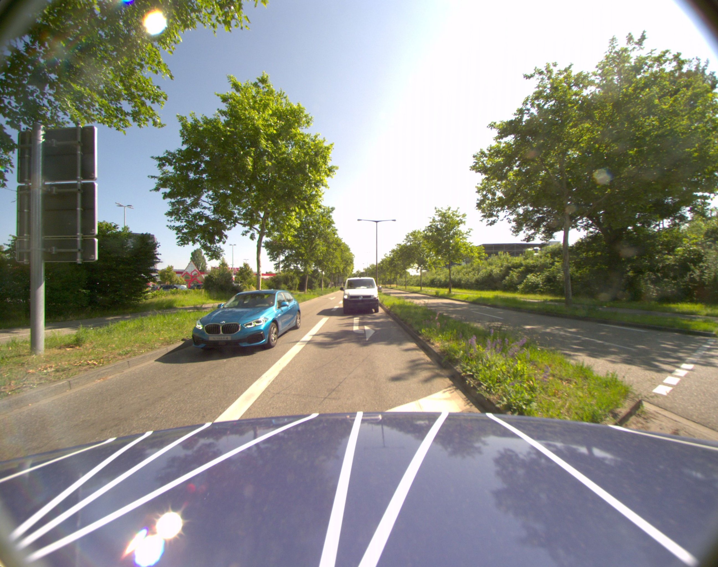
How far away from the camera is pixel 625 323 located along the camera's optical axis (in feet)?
35.3

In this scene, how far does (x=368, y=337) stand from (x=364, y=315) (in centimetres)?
474

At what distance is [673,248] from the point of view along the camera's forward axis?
61.6 feet

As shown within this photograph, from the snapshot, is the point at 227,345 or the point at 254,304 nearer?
the point at 227,345

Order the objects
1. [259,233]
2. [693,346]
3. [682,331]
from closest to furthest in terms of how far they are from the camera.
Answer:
[693,346], [682,331], [259,233]

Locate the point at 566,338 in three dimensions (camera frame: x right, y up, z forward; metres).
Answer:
(6.82, -1.72, 8.34)

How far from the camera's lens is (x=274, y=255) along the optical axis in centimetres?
2757

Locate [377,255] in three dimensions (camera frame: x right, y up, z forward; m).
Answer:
(2.30, 4.17, 34.05)

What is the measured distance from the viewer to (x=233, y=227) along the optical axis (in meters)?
15.7

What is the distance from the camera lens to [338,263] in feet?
153

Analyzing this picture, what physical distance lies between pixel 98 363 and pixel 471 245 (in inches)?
1321

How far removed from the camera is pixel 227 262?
134 ft

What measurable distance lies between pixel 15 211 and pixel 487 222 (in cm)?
1987

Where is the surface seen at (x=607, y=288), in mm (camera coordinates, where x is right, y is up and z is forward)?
(22193, -185, 22670)

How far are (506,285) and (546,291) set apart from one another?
806 cm

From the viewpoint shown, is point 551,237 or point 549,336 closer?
point 549,336

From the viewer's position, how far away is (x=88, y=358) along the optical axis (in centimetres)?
548

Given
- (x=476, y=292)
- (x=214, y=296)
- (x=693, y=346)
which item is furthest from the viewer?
(x=476, y=292)

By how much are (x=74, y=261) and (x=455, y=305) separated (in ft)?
73.2

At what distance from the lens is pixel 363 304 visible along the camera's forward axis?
41.2ft

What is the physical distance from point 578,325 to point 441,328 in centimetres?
795

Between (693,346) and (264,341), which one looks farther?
(693,346)

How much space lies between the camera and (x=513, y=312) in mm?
15467
